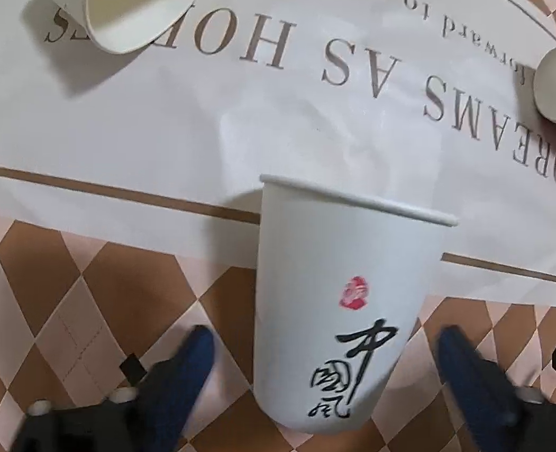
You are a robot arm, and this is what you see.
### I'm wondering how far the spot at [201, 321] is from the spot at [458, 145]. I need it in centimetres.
around 16.7 centimetres

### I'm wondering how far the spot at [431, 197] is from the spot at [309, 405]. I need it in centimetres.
around 12.2 centimetres

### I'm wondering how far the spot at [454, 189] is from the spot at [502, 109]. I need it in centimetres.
around 7.5 centimetres

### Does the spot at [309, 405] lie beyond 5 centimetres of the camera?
yes

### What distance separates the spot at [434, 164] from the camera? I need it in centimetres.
around 15.9 centimetres

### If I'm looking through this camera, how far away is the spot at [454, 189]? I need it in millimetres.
around 162 millimetres

